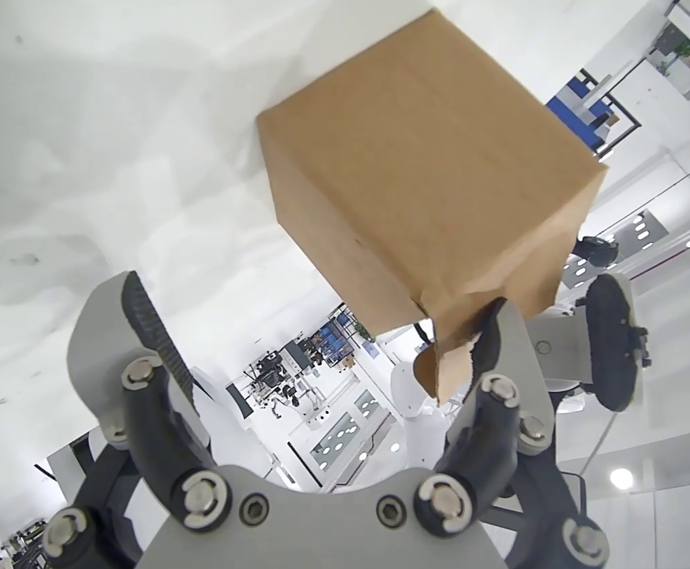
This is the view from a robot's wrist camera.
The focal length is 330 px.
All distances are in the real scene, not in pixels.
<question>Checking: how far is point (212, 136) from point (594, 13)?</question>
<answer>~33.8 centimeters.</answer>
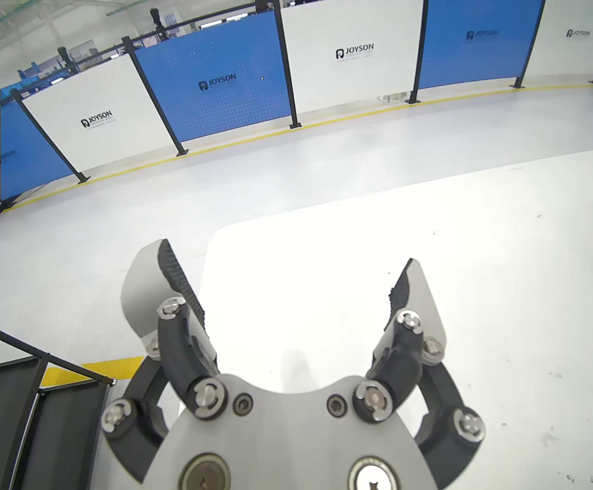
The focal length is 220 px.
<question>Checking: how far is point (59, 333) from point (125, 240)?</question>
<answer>~73.0 centimeters.</answer>
